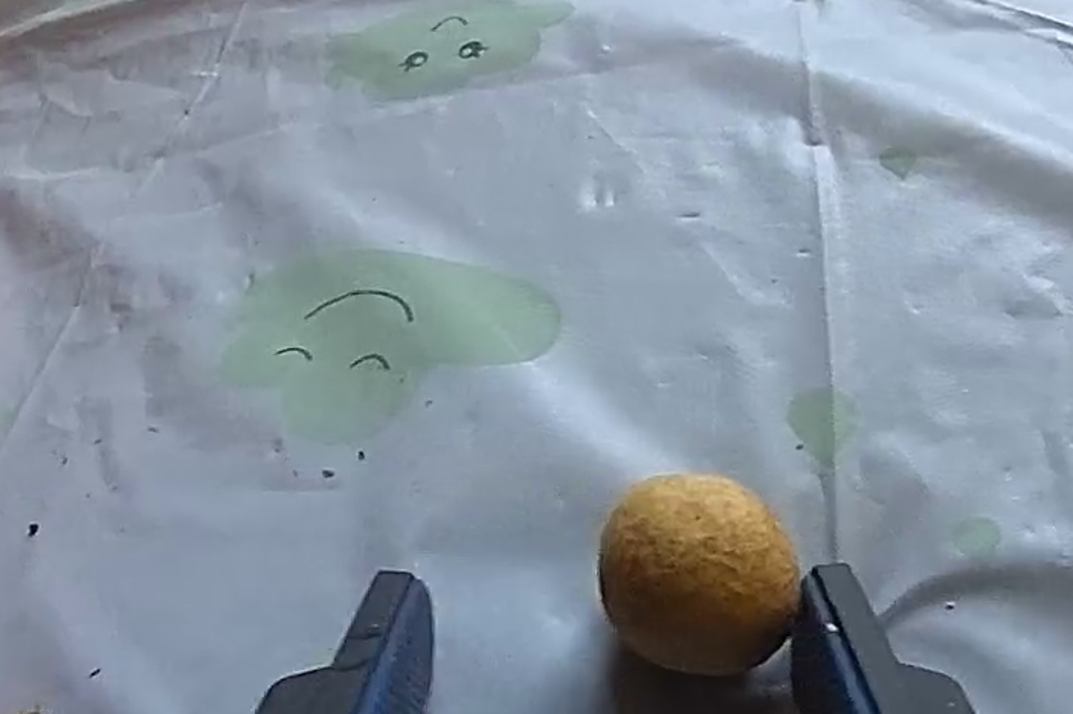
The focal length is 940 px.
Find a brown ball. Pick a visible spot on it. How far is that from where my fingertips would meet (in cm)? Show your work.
Where the fingertips would meet: at (616, 604), depth ≈ 12.9 cm
Brown ball: at (698, 572), depth ≈ 10.5 cm
Ahead = object depth − fingertip depth = 10.5 − 12.9 = -2.4 cm
Right of the fingertips ≈ 0.9 cm
Down from the fingertips ≈ -1.1 cm
Straight-line distance = √(ahead² + right² + down²) = √((-2.4)² + 0.9² + (-1.1)²) = 2.8 cm
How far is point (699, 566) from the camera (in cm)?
10.5
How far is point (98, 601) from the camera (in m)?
0.140
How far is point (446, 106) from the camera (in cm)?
21.1
